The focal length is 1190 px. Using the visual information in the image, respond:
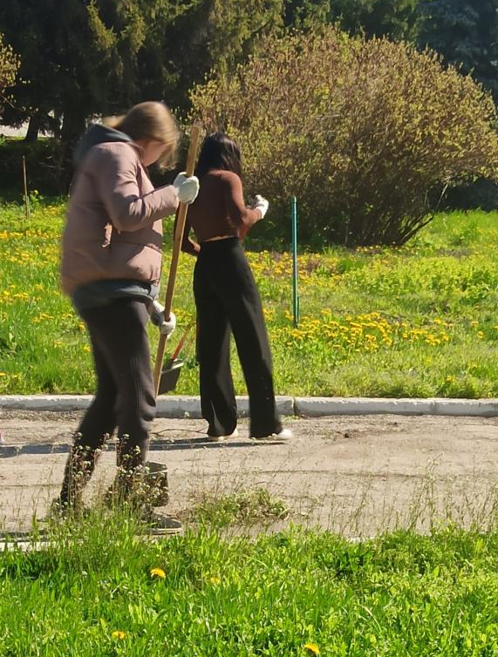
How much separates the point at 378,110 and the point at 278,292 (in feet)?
23.8

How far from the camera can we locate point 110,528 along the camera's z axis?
4719 millimetres

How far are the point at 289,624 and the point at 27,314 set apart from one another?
24.4 ft

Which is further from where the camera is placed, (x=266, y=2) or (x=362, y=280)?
(x=266, y=2)

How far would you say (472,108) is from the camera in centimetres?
2119

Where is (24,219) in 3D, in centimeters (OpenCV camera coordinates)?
(-427, -209, 2258)

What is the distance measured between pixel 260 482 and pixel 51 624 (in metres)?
2.86

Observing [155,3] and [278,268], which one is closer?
[278,268]

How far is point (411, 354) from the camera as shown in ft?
34.4

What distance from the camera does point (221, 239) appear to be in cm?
767

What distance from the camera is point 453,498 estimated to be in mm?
6473

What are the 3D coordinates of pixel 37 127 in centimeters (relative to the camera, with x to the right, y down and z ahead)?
(-564, -535, 3157)

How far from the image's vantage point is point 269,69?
70.3ft

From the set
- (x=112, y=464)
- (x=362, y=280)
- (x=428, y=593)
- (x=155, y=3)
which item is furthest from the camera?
(x=155, y=3)

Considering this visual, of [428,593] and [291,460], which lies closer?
[428,593]

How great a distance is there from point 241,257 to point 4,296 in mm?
5008

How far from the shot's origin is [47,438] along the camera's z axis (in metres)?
7.94

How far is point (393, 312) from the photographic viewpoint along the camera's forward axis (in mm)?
12732

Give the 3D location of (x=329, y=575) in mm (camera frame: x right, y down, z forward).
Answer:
(324, 1000, 4782)

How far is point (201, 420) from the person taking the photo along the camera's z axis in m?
8.74

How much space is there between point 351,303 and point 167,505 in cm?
741

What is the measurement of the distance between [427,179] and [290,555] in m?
16.3

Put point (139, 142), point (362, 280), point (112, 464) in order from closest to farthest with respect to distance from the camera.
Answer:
point (139, 142) < point (112, 464) < point (362, 280)
